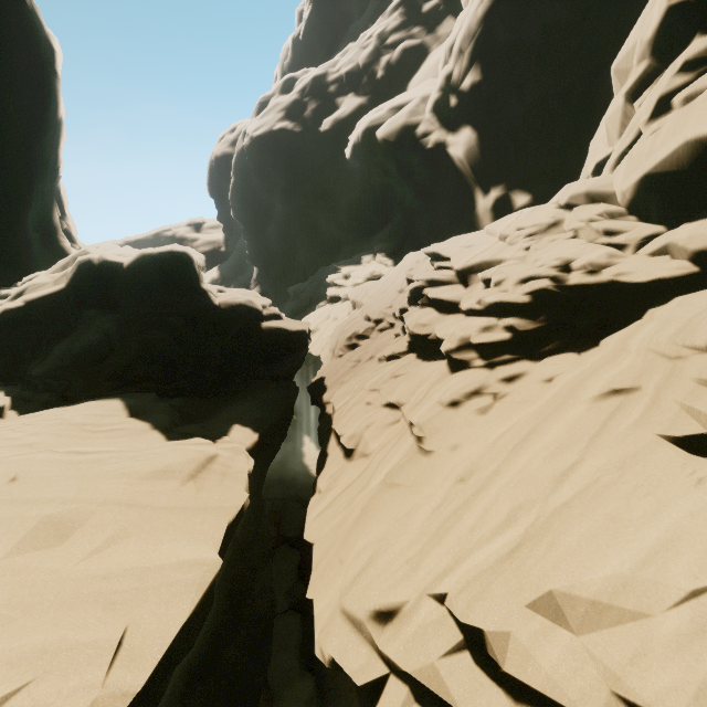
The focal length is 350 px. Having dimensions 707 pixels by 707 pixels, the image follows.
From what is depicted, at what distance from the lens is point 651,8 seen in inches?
399

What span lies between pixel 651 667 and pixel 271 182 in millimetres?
59170

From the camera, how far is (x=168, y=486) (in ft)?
21.5

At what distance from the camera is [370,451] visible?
950cm

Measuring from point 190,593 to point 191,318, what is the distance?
10279 millimetres

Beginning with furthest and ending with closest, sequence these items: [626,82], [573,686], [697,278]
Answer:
[626,82]
[697,278]
[573,686]

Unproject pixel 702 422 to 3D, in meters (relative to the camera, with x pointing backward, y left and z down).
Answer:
(-4.96, -4.89, 0.97)

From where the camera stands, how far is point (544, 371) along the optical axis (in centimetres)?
798

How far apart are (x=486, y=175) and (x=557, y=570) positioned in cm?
2526

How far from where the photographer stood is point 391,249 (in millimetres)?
33312

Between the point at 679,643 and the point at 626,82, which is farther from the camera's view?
the point at 626,82

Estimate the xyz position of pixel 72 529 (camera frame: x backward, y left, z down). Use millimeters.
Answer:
(-5195, 4132, 2590)

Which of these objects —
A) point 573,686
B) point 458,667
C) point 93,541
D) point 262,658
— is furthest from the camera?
point 262,658

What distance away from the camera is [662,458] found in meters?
4.96

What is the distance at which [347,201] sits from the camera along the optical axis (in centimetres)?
3953

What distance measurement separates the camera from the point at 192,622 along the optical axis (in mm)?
4520

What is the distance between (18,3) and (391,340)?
26873 millimetres

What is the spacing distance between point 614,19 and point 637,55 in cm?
1522

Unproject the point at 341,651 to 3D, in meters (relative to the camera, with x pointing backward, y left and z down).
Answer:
(-5.46, 0.18, 4.60)

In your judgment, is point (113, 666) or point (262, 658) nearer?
point (113, 666)

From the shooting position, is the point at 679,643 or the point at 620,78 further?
the point at 620,78

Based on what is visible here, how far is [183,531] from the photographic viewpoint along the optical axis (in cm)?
575

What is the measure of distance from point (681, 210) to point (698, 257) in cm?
164
